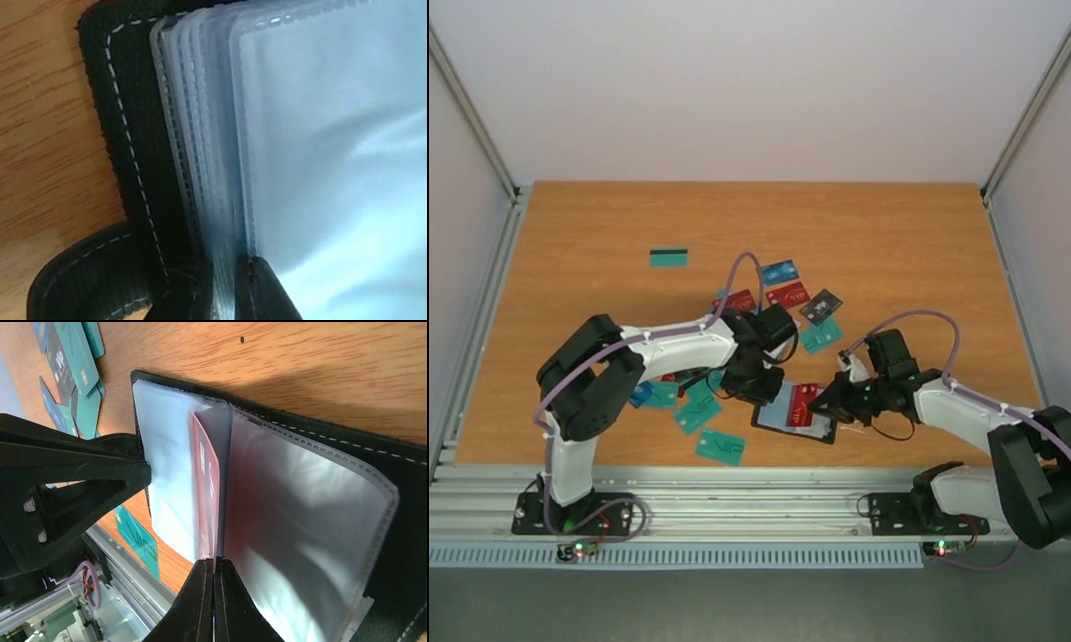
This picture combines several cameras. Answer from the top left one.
Along the viewing direction, how far away is the point at (2, 106) (centimeters)?
Answer: 8 cm, roughly.
the camera and the black cover at (125, 101) more than 10 cm apart? Yes or no?
Answer: no
Please determine how far apart the point at (2, 106) and the black cover at (125, 101) are. (Unit: centimeters)
Answer: About 2 cm apart.
Estimate depth: the point at (382, 2). (Unit: centimeters)
Answer: 7 cm or so.
So how far away from us is the point at (103, 131) in this picture (centimeters)?
Answer: Depth: 8 cm.
How far away from the viewer does the point at (175, 285) sit (centimeters)?
Answer: 8 cm, roughly.
distance camera the point at (38, 231)
(Unit: centimeters)
Answer: Looks like 9 cm.
Estimate depth: the point at (370, 285). (Unit: centimeters)
Answer: It's roughly 11 cm from the lens.
